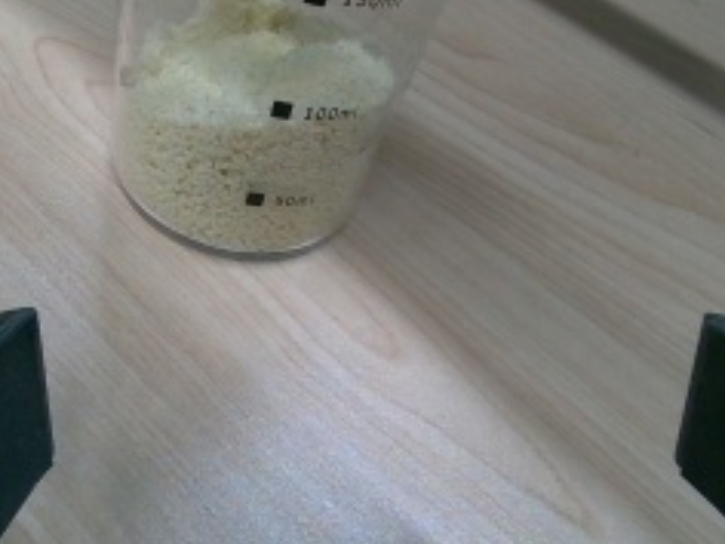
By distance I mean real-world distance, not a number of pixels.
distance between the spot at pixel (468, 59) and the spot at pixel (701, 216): 0.089 meters
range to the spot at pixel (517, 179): 0.196 meters
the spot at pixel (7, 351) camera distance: 0.075 meters
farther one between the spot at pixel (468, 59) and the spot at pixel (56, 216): The spot at pixel (468, 59)
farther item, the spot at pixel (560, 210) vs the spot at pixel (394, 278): The spot at pixel (560, 210)
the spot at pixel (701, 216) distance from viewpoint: 0.214 meters
